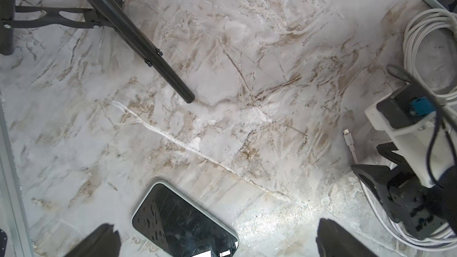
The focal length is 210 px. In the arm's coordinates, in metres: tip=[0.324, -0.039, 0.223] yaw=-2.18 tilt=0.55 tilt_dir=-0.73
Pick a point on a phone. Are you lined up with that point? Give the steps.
Phone: pixel (179, 227)
Going straight down, the gripper lands at: (207, 162)
Offset right in the picture ≈ -0.038 m
Offset up in the picture ≈ -0.083 m
Picture right, in the arm's axes = (cos(yaw), sin(yaw)) = (cos(-2.18), sin(-2.18)) = (-0.572, -0.820)
Picture up, in the arm's axes = (-sin(yaw), cos(yaw)) = (0.820, -0.572)
Move = offset right × picture right + offset up × picture up = -0.038 × (-0.572, -0.820) + (-0.083) × (0.820, -0.572) = (-0.046, 0.079) m
Target = tip + move = (0.324, -0.039) + (-0.046, 0.079) = (0.278, 0.040) m
Length of the move = √((-0.046)² + 0.079²) = 0.091 m
Lined up (within 0.02 m)? 0.091 ≥ 0.02, so no
